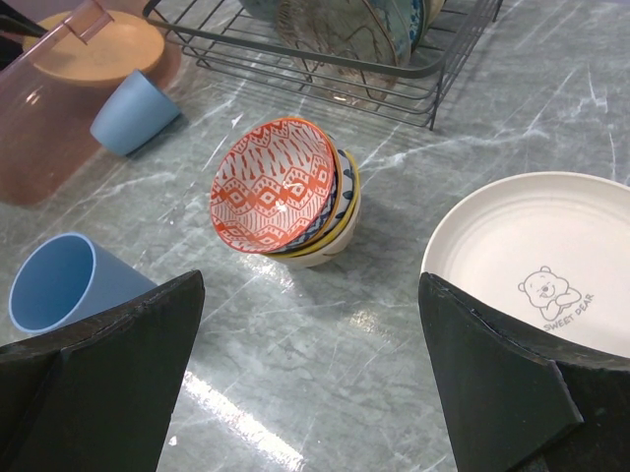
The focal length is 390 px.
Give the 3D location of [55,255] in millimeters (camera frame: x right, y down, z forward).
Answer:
(-241, 19, 347)

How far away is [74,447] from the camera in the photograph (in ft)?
0.248

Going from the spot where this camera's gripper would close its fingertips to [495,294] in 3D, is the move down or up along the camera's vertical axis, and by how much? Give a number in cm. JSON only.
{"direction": "down", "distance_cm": 3.0}

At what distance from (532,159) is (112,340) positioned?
40.2cm

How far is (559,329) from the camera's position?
28.8 centimetres

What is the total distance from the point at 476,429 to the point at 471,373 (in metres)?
0.013

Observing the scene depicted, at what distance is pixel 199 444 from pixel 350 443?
0.143m

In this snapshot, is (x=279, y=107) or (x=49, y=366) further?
(x=279, y=107)

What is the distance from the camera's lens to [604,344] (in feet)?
0.901

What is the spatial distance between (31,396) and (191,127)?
1.738 feet

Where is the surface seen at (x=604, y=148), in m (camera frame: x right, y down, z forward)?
(0.269, -0.081, 0.365)

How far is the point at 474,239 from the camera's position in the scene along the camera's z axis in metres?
0.335

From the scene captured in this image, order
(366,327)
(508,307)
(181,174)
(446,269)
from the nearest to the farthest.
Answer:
(508,307) < (446,269) < (366,327) < (181,174)

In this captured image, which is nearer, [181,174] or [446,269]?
[446,269]

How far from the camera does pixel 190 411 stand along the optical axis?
371 millimetres

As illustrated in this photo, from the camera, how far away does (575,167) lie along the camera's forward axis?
365 millimetres

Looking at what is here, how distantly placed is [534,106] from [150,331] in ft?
1.428

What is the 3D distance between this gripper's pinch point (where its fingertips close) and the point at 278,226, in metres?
0.206

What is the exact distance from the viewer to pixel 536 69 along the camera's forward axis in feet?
1.390

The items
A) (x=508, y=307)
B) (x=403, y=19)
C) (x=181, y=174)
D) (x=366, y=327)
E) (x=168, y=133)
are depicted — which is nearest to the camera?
(x=508, y=307)

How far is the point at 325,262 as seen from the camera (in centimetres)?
35.9

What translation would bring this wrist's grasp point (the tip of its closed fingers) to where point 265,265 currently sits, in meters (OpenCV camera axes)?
(-0.056, 0.015, 0.267)

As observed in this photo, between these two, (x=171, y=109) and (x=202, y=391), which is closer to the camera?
(x=202, y=391)

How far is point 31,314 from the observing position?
1.068 ft

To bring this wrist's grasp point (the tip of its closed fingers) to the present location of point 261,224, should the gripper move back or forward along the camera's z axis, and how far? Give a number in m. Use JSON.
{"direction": "forward", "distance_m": 0.204}

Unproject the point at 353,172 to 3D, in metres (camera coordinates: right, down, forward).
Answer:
(0.027, -0.052, 0.331)

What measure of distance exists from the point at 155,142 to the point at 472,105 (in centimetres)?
42.6
